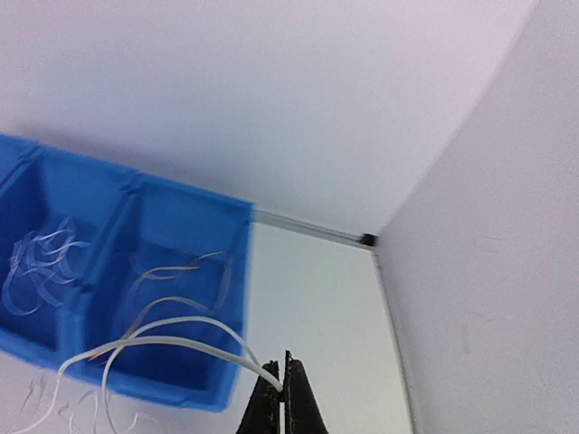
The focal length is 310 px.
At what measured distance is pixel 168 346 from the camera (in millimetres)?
327

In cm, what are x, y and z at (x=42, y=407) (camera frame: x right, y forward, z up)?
(-24.9, 21.3, -19.7)

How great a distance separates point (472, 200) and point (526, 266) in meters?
0.146

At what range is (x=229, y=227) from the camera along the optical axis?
0.404 m

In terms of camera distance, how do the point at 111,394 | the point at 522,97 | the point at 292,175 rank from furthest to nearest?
the point at 292,175, the point at 522,97, the point at 111,394

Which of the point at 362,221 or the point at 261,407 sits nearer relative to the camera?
the point at 261,407

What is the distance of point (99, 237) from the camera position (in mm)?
270

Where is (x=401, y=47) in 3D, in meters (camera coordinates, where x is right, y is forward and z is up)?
(0.174, 0.389, 0.251)

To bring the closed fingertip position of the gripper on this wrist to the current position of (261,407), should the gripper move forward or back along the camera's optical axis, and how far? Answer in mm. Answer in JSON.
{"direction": "back", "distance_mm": 27}

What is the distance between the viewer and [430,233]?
498 mm

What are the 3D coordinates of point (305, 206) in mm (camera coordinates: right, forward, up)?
(42, 594, 21)

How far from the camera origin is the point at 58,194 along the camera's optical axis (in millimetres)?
360

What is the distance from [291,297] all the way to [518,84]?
487 mm

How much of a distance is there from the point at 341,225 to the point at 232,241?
28.9cm

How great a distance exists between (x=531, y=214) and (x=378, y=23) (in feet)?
1.088

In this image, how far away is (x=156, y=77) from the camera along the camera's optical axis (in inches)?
16.14

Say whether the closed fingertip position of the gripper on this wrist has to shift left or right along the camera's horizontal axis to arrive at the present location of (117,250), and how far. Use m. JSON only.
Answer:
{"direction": "left", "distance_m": 0.173}

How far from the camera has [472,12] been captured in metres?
0.339

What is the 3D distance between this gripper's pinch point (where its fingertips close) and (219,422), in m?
0.268

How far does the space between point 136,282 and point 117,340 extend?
8.6 cm

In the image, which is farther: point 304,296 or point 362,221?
point 362,221

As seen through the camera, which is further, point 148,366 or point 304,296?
point 304,296

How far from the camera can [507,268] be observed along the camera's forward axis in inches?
13.15

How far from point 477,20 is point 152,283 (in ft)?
2.002

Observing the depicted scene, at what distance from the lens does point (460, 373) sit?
13.75 inches

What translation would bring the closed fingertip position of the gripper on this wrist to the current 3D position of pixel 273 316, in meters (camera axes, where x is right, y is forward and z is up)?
(-0.013, 0.326, -0.085)

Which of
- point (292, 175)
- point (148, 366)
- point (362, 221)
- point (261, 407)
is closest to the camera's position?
point (261, 407)
